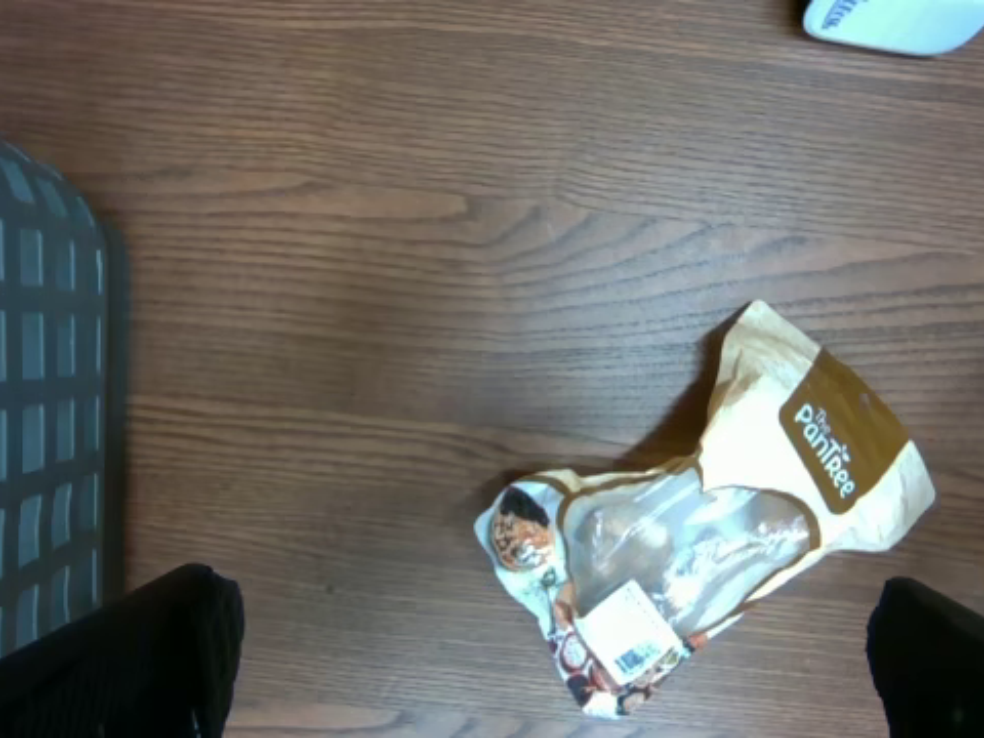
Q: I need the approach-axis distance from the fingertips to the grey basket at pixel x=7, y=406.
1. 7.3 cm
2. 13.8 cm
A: 2
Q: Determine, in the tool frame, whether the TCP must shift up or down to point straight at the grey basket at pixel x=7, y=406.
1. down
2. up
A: 1
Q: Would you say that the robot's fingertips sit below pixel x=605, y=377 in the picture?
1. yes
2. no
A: 1
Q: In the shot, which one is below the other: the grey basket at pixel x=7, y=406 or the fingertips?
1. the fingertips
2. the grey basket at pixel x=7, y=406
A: 1
